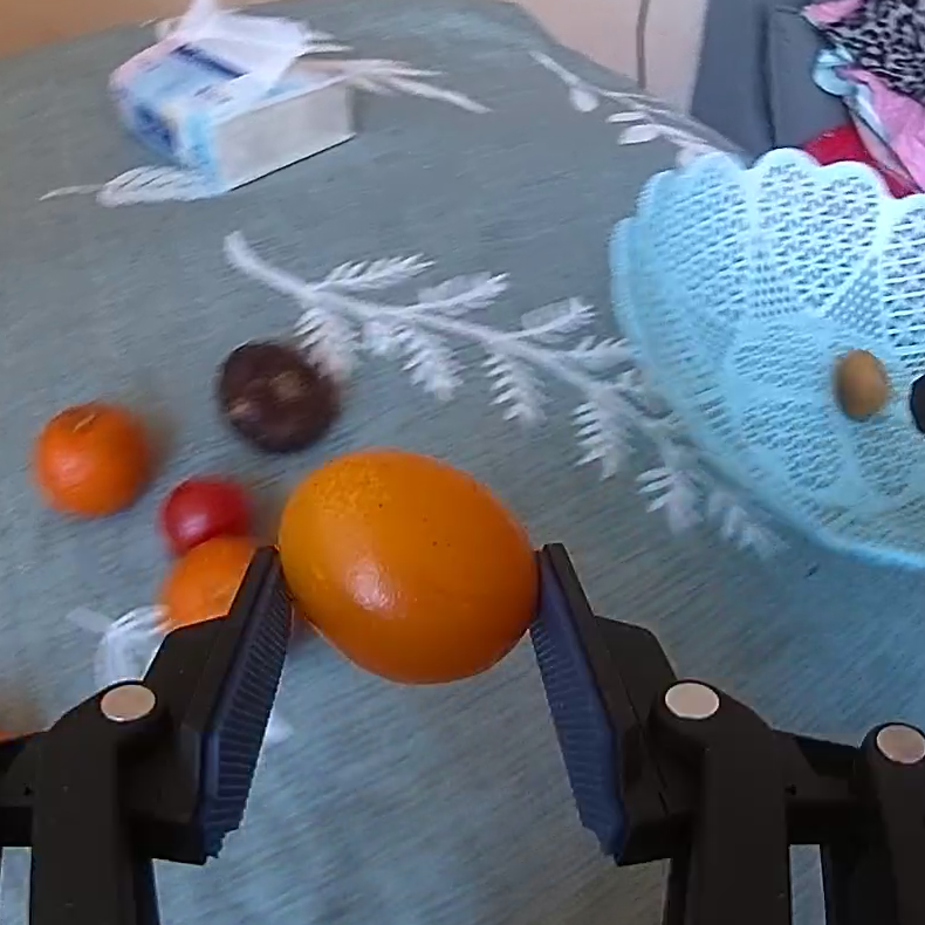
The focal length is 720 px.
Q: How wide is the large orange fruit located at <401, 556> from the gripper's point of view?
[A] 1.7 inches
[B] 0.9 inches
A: [A] 1.7 inches
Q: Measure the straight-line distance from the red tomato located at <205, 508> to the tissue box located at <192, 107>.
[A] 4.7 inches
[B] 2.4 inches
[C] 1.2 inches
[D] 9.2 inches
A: [D] 9.2 inches
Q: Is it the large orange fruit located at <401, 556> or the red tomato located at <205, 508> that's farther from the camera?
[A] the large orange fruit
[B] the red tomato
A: [B] the red tomato
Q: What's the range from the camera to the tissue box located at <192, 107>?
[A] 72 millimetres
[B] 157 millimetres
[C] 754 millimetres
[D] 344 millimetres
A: [D] 344 millimetres
